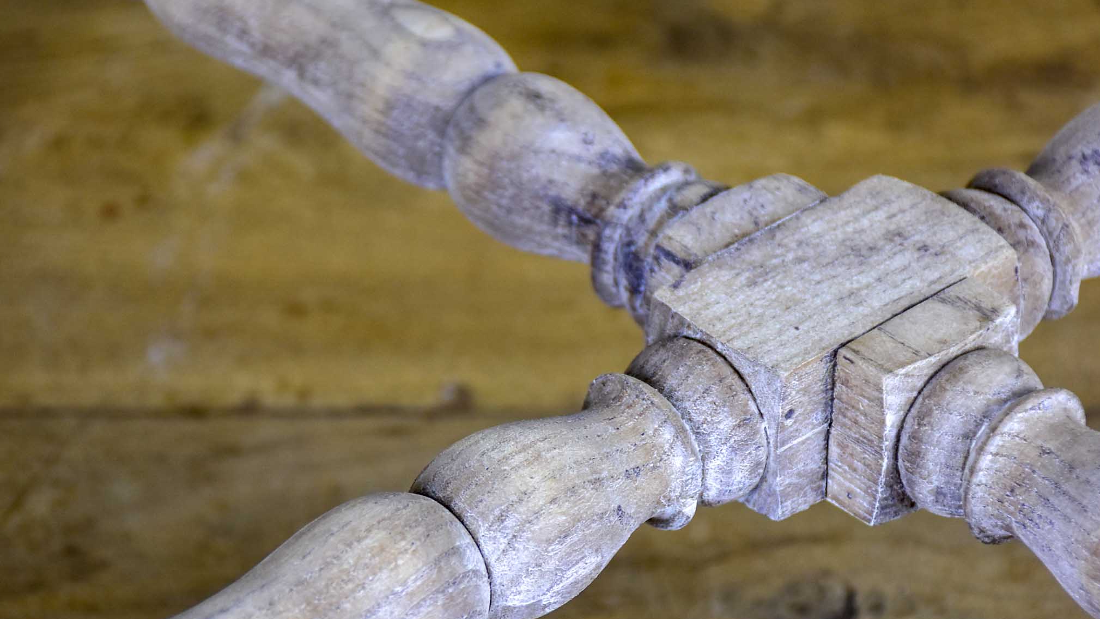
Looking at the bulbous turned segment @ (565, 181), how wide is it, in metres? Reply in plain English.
A gripper closing on the bulbous turned segment @ (565, 181) needs an opening of about 0.030 m.
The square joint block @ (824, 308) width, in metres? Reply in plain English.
Measured across, the square joint block @ (824, 308) comes to 0.037 m.
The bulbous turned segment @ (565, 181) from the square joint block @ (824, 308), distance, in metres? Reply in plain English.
The square joint block @ (824, 308) lies at a distance from the bulbous turned segment @ (565, 181) of about 0.064 m.
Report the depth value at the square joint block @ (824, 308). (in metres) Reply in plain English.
The depth of the square joint block @ (824, 308) is 0.443 m.
